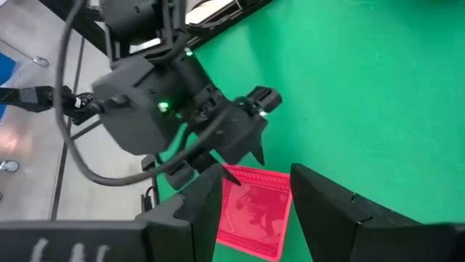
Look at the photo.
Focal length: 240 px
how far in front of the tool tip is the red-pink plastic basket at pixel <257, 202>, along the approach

0.231 m

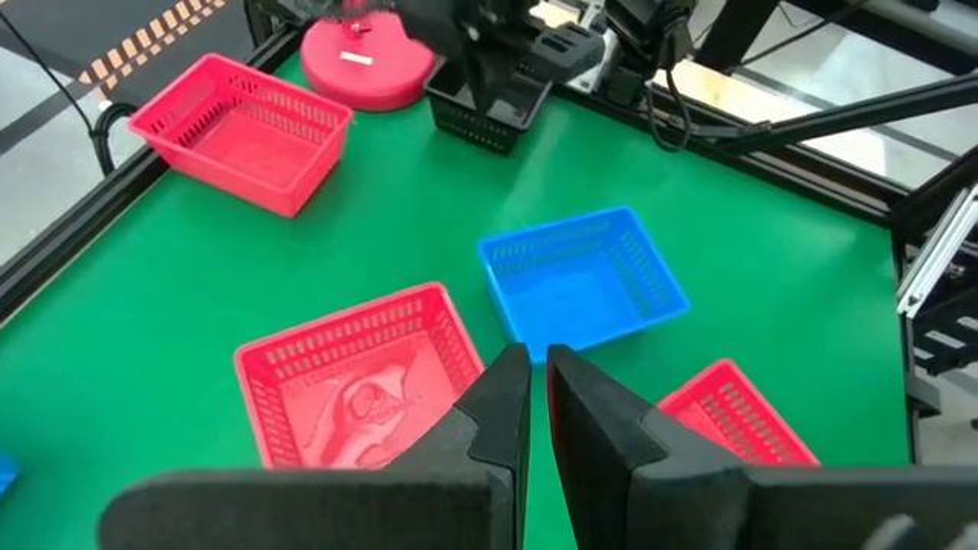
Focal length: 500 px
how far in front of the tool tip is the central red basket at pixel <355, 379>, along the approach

0.239 m

